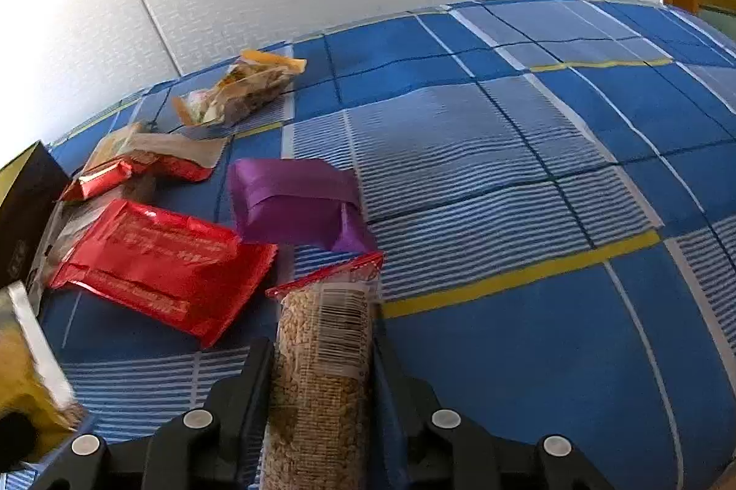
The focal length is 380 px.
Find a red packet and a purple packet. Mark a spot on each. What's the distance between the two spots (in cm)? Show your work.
Red packet: at (163, 266), depth ≈ 15.8 cm
Purple packet: at (292, 205), depth ≈ 14.6 cm
Difference across the image ≈ 6.4 cm
Depth difference = 15.8 - 14.6 = 1.2 cm
Total distance = √(difference across the image² + depth difference²) = √(6.4² + 1.2²) = 6.5 cm
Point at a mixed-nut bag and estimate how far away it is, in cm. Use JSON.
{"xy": [243, 88], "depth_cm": 26.3}
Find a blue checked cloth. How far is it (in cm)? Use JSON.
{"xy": [575, 186], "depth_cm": 14.9}
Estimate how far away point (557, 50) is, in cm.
23.2
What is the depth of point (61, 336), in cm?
17.9
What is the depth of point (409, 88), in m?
0.24
